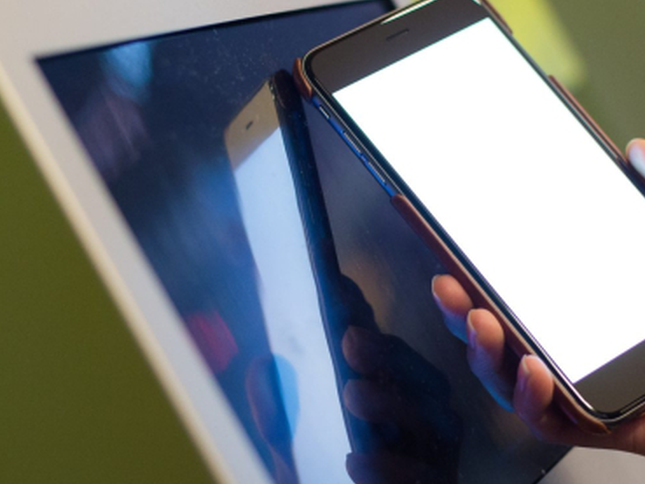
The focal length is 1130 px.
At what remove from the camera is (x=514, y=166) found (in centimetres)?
49

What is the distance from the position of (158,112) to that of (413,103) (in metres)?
0.12

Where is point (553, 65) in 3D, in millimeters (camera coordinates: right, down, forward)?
(285, -218, 1363)

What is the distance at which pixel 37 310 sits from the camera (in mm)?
336

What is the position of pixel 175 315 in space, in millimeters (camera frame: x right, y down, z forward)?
(-43, 21, 341)

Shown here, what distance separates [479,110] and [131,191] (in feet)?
0.62

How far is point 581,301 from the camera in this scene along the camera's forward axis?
474 millimetres

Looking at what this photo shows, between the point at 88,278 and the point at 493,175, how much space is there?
0.22 meters

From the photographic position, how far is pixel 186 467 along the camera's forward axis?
0.32 metres

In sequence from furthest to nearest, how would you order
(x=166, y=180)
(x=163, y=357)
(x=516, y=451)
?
(x=516, y=451), (x=166, y=180), (x=163, y=357)

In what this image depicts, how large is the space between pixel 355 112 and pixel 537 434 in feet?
0.49

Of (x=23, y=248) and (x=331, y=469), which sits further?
(x=331, y=469)

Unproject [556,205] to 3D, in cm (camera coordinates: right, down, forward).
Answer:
(10, -2, 50)

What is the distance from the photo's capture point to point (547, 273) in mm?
473

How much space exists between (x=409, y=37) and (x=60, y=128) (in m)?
0.20

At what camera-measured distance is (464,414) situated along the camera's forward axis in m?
0.47

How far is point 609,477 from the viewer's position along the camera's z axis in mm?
508

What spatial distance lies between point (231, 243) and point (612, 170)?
0.21m

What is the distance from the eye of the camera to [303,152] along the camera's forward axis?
1.54ft

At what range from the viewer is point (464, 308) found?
45 centimetres

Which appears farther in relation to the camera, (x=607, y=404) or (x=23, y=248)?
(x=607, y=404)

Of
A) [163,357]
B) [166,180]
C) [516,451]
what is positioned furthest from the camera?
[516,451]
